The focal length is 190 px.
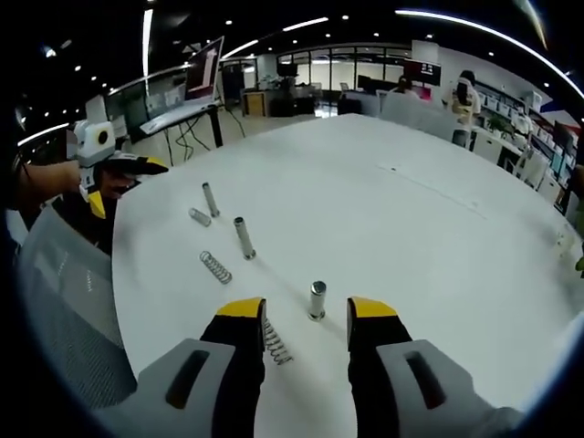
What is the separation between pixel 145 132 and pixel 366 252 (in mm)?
639

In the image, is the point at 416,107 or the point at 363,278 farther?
the point at 416,107

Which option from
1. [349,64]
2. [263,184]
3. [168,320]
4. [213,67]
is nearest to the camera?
[168,320]

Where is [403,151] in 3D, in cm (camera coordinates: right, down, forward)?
(32.1, -20.1, 51.4)

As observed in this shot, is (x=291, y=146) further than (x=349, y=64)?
No

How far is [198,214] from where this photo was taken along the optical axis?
0.950 feet

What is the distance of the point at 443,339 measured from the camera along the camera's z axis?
125 mm

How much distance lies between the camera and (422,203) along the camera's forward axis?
1.006 feet

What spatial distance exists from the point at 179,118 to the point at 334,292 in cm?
61.2

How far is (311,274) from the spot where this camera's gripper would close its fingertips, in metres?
0.085

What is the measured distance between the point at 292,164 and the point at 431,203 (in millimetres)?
310

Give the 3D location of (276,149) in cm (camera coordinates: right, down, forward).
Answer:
(-6.6, -19.4, 52.9)

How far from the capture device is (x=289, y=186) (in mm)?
358

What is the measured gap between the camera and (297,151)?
1.641 ft

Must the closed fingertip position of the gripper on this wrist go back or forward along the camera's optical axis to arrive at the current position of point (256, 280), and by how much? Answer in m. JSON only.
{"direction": "forward", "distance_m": 0.080}

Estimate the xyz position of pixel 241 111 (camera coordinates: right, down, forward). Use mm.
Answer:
(-1599, -2871, 4569)

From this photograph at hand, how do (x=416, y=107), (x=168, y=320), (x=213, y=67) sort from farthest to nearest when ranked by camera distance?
(x=416, y=107) → (x=213, y=67) → (x=168, y=320)

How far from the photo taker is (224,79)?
13.455ft

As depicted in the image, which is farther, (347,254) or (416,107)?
(416,107)

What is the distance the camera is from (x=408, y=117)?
83.8 cm

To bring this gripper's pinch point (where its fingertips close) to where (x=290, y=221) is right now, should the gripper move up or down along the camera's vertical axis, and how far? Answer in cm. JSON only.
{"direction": "up", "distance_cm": 5.5}

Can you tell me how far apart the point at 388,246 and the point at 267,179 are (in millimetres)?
264

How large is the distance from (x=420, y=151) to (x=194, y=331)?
71.2 centimetres

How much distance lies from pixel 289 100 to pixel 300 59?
176.0cm

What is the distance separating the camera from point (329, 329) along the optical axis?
158 mm

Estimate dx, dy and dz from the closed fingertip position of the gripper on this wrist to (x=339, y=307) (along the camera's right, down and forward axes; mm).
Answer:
(36, 29, 51)

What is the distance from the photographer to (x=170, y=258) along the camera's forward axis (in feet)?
0.745
